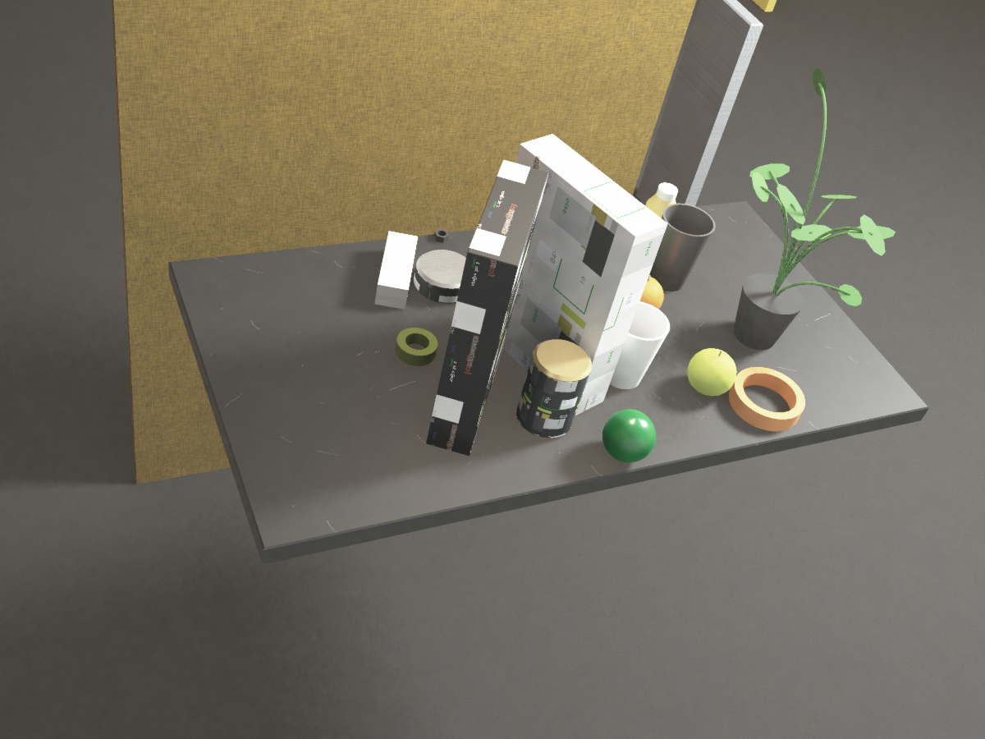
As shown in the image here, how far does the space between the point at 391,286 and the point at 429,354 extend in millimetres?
123

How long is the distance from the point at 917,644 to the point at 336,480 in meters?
1.577

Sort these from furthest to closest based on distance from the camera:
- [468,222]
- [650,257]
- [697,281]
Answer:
[468,222], [697,281], [650,257]

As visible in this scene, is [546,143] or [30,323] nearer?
[546,143]

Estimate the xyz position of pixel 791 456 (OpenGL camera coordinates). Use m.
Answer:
(0.724, -0.212, -2.705)

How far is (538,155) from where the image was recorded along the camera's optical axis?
4.393 feet

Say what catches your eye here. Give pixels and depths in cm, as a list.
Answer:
- box (485, 305): 121.1 cm

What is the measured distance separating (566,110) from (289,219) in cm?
54.0

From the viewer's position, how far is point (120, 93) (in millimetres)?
1671

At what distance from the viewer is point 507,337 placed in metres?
1.507

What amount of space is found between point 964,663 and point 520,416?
1.447m

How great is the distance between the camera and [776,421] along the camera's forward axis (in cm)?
149.4

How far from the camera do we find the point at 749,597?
2370 mm

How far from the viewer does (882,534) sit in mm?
2576

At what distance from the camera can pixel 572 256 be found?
134.9 cm

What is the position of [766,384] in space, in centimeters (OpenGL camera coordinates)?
(38.4, -2.1, -156.7)

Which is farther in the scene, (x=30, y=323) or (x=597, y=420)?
(x=30, y=323)

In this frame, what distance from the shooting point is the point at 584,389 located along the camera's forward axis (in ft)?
4.541
